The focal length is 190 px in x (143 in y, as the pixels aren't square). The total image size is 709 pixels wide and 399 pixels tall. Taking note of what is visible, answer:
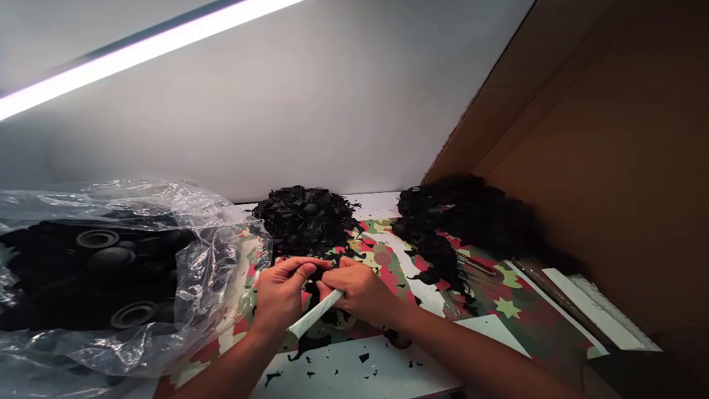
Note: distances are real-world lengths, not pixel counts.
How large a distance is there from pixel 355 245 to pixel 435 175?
357 mm

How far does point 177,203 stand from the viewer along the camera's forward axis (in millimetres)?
292

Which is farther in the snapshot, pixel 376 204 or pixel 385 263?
pixel 376 204

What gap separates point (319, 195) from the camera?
1.658 feet

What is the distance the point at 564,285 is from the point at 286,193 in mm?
611

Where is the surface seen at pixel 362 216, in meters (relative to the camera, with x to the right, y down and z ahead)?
(0.018, 0.061, 0.520)

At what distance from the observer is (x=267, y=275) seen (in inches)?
9.63

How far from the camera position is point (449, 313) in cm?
34.7

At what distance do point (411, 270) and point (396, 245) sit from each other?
2.87 inches

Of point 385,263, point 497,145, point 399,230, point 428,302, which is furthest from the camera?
point 497,145

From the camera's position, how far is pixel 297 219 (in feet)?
1.427

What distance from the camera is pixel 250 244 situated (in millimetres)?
409

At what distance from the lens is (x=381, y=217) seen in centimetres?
52.7

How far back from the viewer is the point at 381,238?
46.5 centimetres

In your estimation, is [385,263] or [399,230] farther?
[399,230]

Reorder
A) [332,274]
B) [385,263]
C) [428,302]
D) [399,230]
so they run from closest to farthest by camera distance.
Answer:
[332,274] → [428,302] → [385,263] → [399,230]

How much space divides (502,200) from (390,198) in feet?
0.856

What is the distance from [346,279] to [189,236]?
0.859 ft

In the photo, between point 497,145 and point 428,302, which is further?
point 497,145

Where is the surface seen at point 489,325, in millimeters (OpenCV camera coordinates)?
(216, 269, 343)

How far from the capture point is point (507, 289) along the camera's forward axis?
1.312ft

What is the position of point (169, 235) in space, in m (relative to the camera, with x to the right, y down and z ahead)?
(-0.286, 0.075, 0.273)

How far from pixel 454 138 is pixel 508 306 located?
0.465 meters
